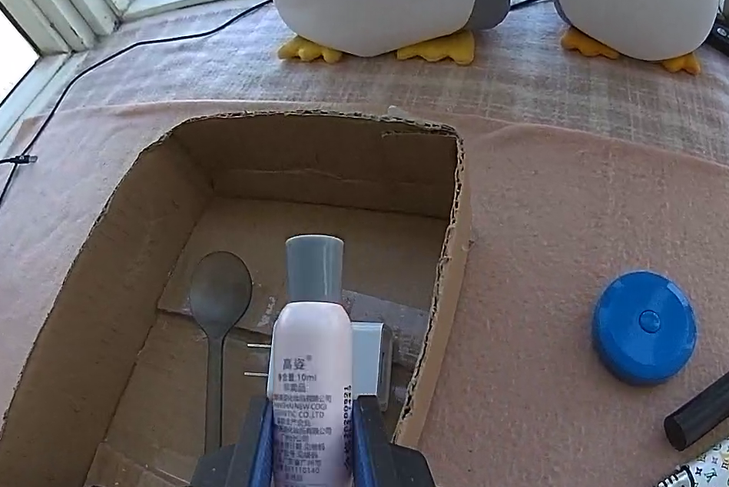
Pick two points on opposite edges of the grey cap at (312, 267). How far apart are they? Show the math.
Physical size: about 1.5 cm
Opposite edges: (286, 267), (342, 269)
Size in pixels = sqrt((342 - 286)^2 + (269 - 267)^2) = 56 px
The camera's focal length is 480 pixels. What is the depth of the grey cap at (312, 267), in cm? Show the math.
Depth = focal length * physical size / size in pixels = 480 * 1.5 / 56 = 12.9 cm
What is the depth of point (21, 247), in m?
0.35
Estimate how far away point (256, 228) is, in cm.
26.4
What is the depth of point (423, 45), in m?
0.29
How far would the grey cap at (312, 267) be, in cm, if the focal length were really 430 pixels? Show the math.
Depth = focal length * physical size / size in pixels = 430 * 1.5 / 56 = 11.5 cm
